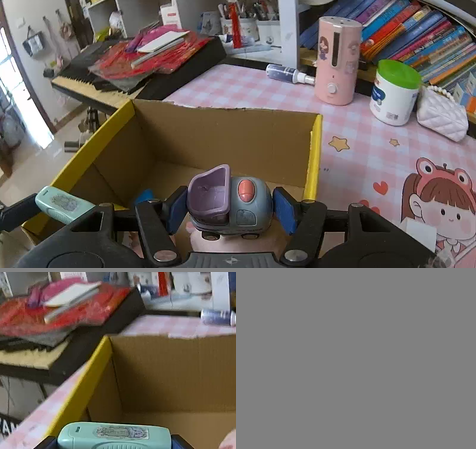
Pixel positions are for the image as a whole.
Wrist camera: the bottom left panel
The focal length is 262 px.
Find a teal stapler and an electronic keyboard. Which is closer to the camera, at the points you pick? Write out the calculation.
Teal stapler: pixel (114, 444), depth ≈ 13.8 cm
Electronic keyboard: pixel (16, 349), depth ≈ 59.1 cm
Compare the depths: 13.8 < 59.1
Closer: teal stapler
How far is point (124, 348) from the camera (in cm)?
30.5
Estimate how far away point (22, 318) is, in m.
0.646
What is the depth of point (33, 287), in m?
0.979
